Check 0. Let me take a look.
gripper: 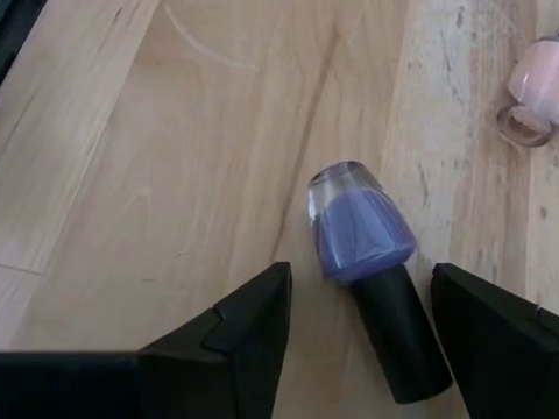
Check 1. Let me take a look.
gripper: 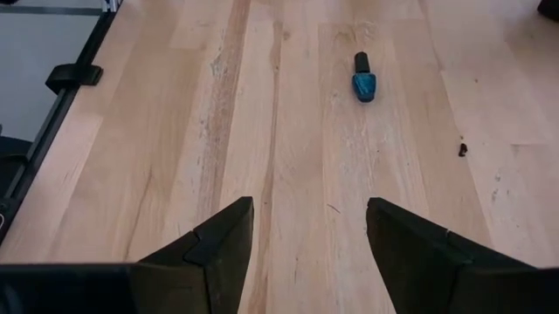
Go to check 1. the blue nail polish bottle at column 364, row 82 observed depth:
30.2 cm
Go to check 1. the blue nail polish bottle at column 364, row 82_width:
2.5 cm
